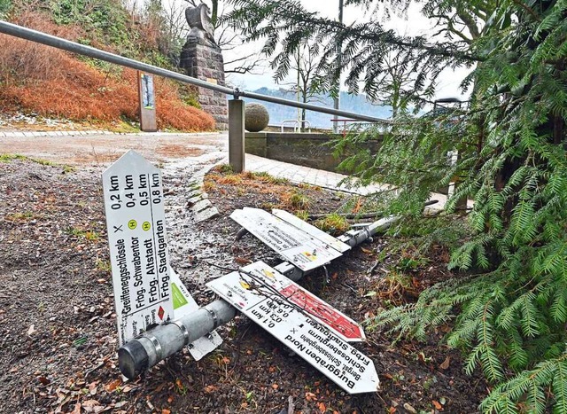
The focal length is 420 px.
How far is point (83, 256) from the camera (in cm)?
249.5
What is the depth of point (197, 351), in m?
2.002
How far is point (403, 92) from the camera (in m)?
2.304
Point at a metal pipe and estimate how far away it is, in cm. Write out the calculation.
Location: (208, 317)
Edge pixels: (120, 365), (394, 216)
Span in the image = √((394 − 120)² + (365 − 216)²) = 312 px
Physical span ≈ 144.0 cm
Distance from the camera = focal length × physical span ÷ span in the image = 420 × 144.0 ÷ 312 = 193.8 cm
